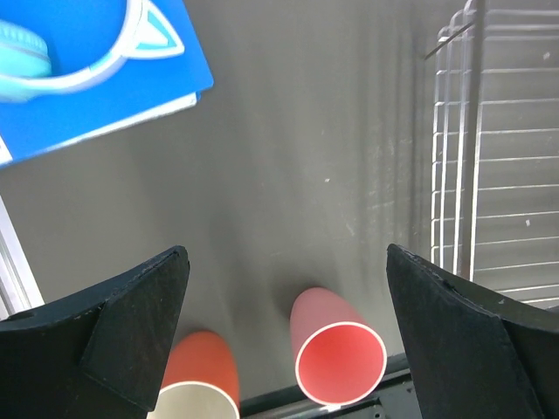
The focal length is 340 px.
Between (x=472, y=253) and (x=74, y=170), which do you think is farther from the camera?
(x=74, y=170)

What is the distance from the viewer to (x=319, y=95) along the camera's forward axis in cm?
34.6

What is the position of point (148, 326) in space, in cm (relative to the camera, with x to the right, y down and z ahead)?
(-4.3, 3.7, 10.8)

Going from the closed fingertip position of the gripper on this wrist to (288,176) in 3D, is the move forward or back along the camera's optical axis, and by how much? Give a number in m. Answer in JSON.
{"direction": "forward", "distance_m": 0.207}

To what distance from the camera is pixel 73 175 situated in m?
0.331

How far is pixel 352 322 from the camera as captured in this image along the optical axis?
27.7 cm

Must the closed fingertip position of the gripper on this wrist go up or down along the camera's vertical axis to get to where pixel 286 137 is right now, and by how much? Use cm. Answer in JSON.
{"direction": "up", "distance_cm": 9.3}

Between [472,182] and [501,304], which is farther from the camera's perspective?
[472,182]

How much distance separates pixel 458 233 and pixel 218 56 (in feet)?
1.035

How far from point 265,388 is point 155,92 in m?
0.344

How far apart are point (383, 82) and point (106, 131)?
280 mm

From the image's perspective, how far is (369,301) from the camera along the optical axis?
0.392m

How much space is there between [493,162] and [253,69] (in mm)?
283

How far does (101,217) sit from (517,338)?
0.359 meters

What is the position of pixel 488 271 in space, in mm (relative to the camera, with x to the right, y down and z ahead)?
(244, 73, 403)

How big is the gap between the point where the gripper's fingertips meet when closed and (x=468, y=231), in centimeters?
19.3

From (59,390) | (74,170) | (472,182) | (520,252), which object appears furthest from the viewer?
(520,252)

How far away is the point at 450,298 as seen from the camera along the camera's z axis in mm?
90

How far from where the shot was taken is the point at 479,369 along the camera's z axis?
7.7cm

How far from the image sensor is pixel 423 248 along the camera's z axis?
38.8cm

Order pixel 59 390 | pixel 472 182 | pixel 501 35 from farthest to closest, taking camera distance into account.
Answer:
1. pixel 501 35
2. pixel 472 182
3. pixel 59 390

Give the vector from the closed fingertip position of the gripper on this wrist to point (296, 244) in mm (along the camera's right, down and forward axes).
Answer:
(13, 18, 220)

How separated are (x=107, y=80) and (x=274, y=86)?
157 mm

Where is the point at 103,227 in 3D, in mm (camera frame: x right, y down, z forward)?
(-182, 18, 343)

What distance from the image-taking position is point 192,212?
351 millimetres

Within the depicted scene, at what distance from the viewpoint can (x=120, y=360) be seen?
9.1 cm
